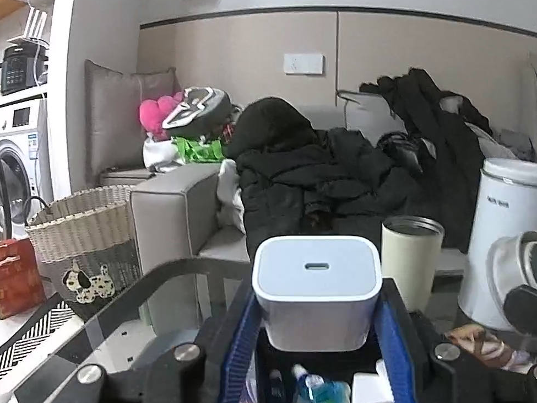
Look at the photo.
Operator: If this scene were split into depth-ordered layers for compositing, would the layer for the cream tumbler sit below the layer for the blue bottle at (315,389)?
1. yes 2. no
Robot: 1.
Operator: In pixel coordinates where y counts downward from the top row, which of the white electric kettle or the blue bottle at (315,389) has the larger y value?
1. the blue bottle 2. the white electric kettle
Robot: 1.
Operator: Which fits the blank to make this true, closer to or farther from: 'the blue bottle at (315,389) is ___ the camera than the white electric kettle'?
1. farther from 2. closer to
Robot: 2.
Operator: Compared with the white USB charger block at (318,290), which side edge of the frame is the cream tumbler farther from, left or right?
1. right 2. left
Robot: 2.
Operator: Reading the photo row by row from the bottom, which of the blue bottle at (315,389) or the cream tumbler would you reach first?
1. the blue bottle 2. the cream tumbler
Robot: 1.
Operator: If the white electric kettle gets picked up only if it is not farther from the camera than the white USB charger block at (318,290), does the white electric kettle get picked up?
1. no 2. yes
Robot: 1.
